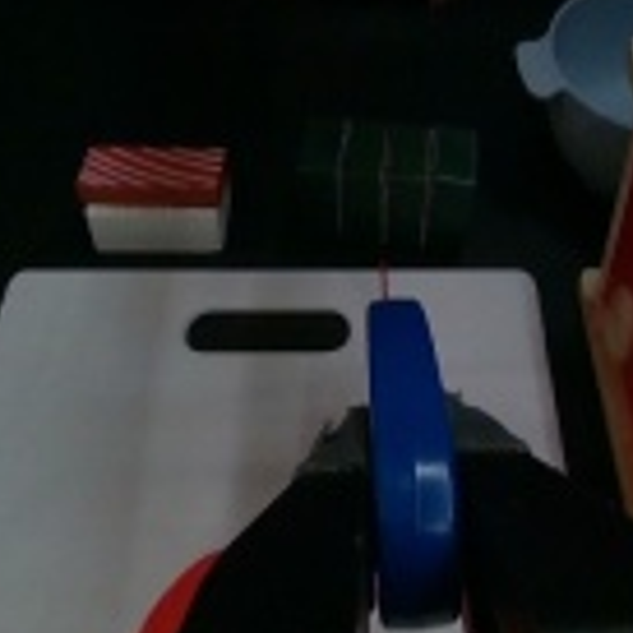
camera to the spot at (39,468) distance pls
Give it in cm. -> 34.0 cm
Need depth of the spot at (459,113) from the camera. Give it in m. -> 0.493 m
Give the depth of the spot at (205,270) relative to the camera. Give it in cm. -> 41.3 cm
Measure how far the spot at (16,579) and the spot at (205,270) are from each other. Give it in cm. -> 16.0 cm
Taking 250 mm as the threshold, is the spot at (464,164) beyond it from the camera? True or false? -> True
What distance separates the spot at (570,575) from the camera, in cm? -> 8.0 cm
